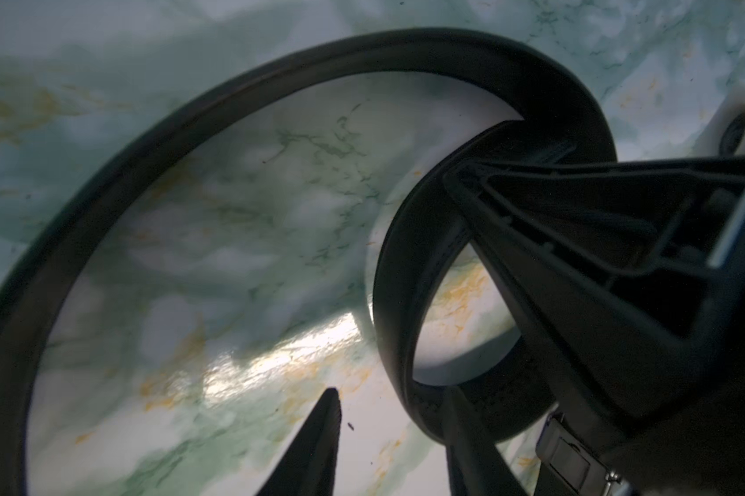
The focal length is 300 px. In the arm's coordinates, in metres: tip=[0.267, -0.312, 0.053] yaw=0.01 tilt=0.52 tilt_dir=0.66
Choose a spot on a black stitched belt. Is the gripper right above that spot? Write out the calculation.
Black stitched belt: at (52, 267)
Where the gripper would land: (349, 345)
Offset right in the image ≈ -0.088 m
Offset up in the image ≈ 0.044 m
Image right, in the arm's axes = (cos(yaw), sin(yaw)) = (cos(0.01), sin(0.01)) = (1.000, 0.010)
Image up, in the arm's axes = (-sin(yaw), cos(yaw)) = (-0.010, 1.000)
Move = offset right × image right + offset up × image up = -0.088 × (1.000, 0.010) + 0.044 × (-0.010, 1.000) = (-0.088, 0.043) m
Goal = tip + move = (0.267, -0.312) + (-0.088, 0.043) = (0.179, -0.269) m
Length of the move = √((-0.088)² + 0.043²) = 0.098 m
Lined up (within 0.02 m)? 0.098 ≥ 0.02, so no
